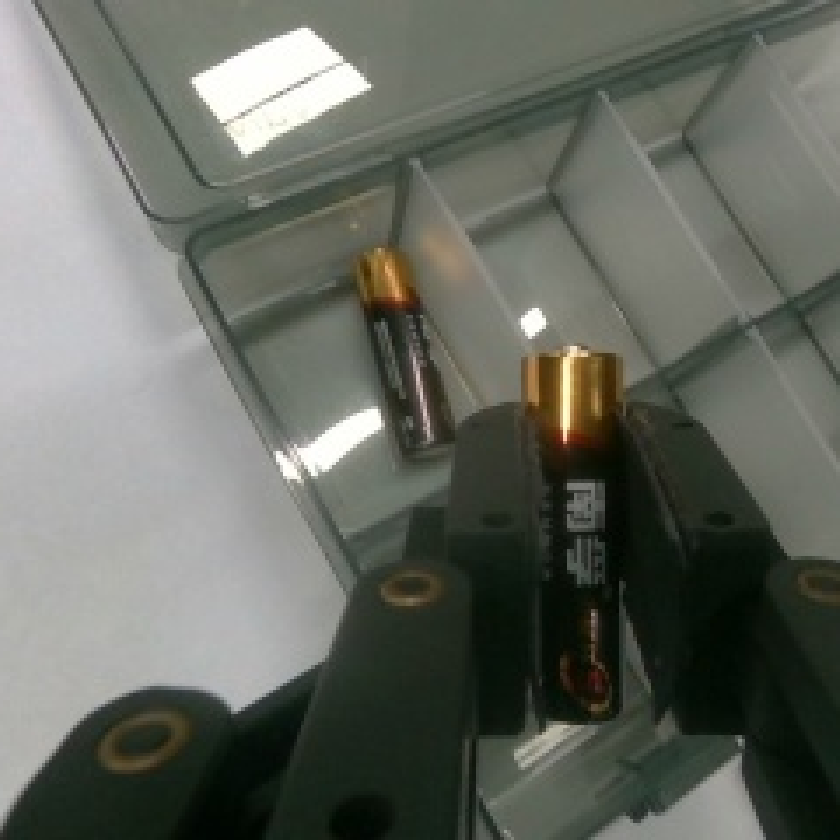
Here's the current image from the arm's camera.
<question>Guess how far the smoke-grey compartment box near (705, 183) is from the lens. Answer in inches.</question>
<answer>8.7 inches</answer>
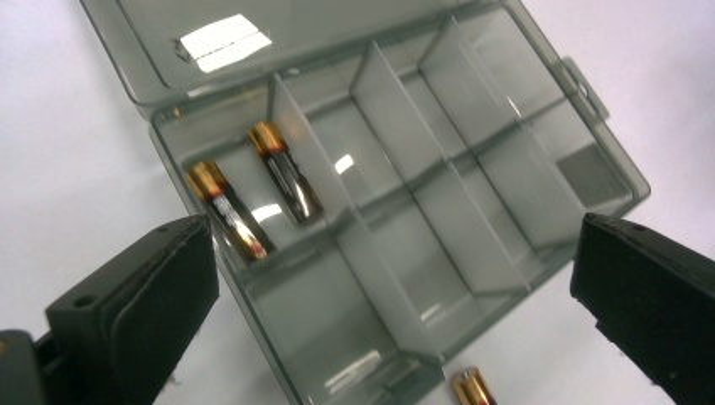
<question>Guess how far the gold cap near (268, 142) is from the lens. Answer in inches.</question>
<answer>6.4 inches</answer>
